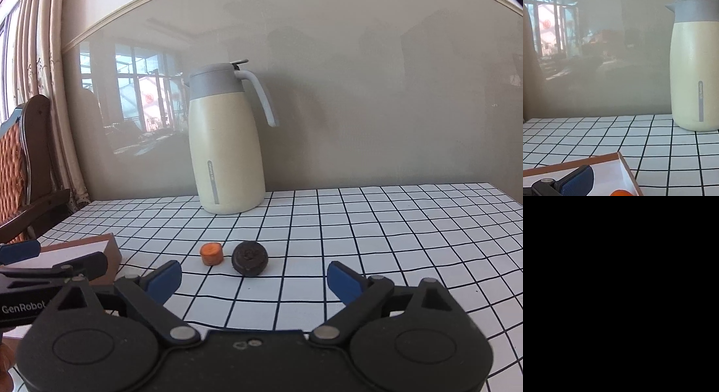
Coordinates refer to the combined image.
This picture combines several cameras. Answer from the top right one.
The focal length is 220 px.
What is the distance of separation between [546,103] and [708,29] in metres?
0.499

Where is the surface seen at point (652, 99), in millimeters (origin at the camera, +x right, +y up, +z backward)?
(81, -4, -565)

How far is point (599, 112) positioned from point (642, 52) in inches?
7.86

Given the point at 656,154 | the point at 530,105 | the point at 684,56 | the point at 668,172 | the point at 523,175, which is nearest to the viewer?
the point at 523,175

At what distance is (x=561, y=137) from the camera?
48.6cm

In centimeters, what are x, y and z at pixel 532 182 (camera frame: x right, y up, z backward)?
(-12.6, -11.1, -27.4)

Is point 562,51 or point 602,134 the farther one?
point 562,51

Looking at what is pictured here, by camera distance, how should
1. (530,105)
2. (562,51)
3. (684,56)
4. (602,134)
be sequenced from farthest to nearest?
(530,105)
(562,51)
(602,134)
(684,56)

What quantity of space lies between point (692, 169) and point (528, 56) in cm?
56.2

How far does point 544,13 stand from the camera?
58.7 cm

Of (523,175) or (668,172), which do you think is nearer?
(523,175)

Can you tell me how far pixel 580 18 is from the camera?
1.849 ft

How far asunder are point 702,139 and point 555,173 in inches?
10.27

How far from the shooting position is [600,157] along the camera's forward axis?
0.290 metres

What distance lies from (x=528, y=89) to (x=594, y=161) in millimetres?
468

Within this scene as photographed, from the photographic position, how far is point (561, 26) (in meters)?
0.584

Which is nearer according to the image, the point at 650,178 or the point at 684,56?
the point at 650,178

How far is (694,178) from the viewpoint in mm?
281

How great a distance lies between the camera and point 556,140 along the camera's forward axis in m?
0.468

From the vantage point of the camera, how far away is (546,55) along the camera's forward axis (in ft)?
2.024

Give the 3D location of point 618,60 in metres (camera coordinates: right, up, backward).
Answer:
(-0.009, 0.095, -0.565)

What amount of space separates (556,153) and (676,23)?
0.338m

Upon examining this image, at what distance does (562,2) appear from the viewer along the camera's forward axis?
56.4 cm
